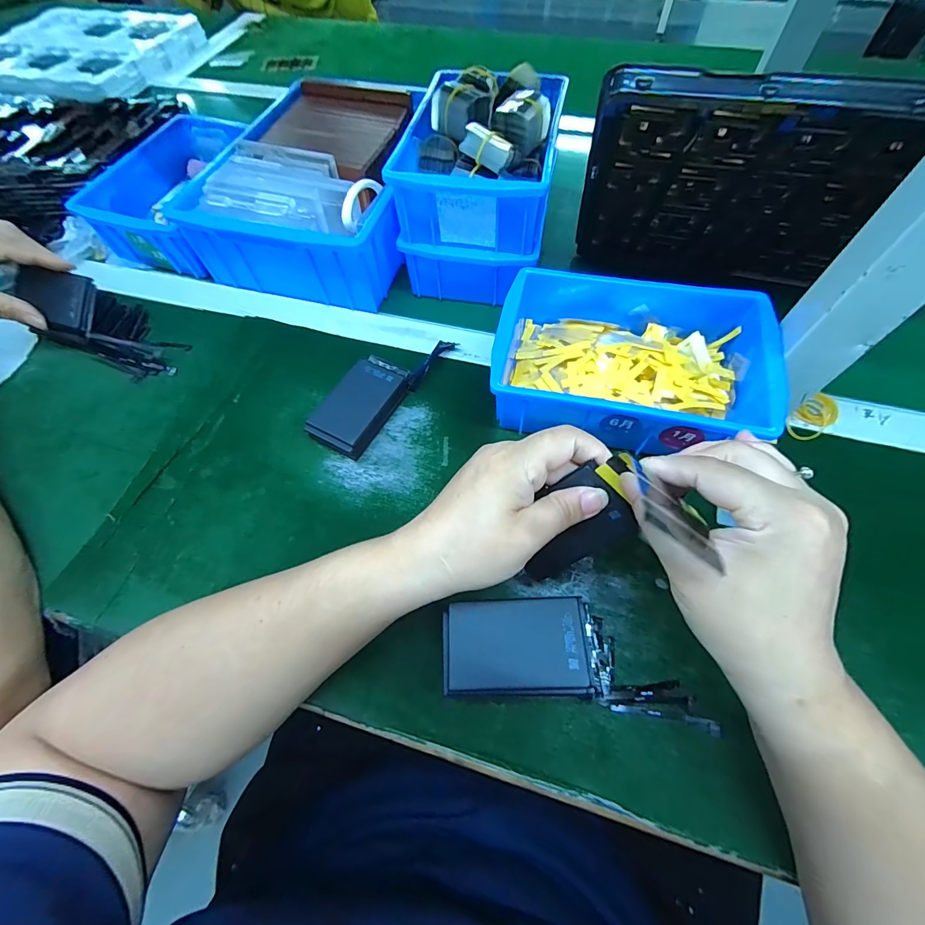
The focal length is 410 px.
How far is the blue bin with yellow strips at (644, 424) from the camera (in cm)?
33.6
